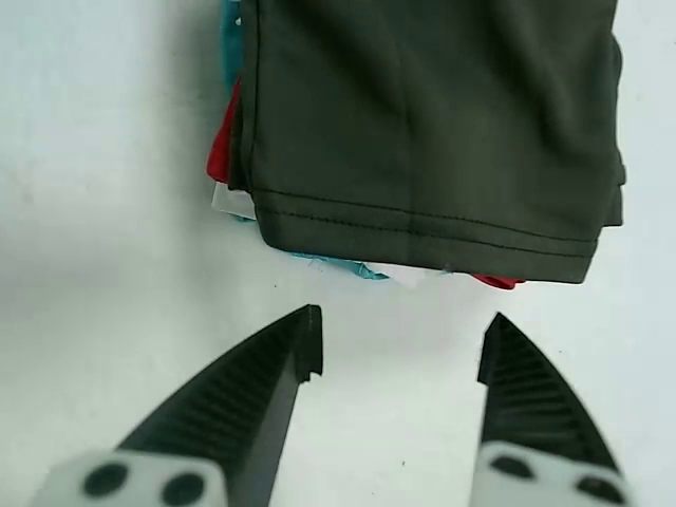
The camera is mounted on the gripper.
Prompt: State how much farther from the camera the spot at pixel 226,89 is than the spot at pixel 587,227. Measure in inches.
Response: around 1.7 inches

Prompt: Does the dark grey shirt at pixel 432,115 sit beyond the 3 inches mark from the camera?
Response: yes

Prompt: How far would I have to move to get from the spot at pixel 539,205 to the spot at pixel 602,491 in a straight line? Measure in inches.
Response: around 4.8 inches

